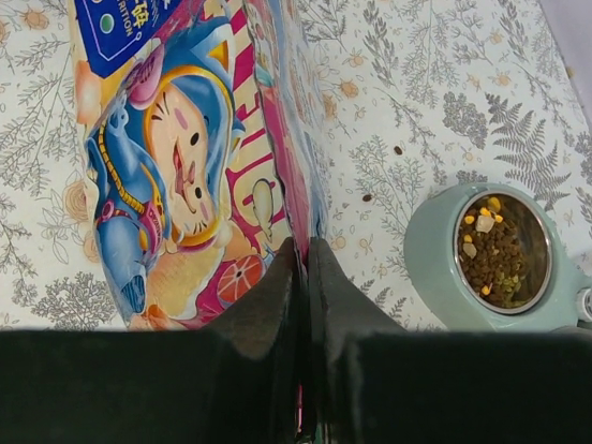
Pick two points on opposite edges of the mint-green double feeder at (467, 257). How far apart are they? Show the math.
Actual span ≈ 16.5 cm
Endpoints: (404, 257), (567, 257)
Apparent span = 567 - 404 = 163 px
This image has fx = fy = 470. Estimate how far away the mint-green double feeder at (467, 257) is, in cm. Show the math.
Depth = focal length × actual span / apparent span = 470 × 16.5 / 163 = 47.6 cm
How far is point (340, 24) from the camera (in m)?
0.515
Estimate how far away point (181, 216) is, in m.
0.208
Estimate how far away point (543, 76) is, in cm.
59.1
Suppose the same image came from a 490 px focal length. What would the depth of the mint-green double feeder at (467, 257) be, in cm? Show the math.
Depth = focal length × actual span / apparent span = 490 × 16.5 / 163 = 49.6 cm
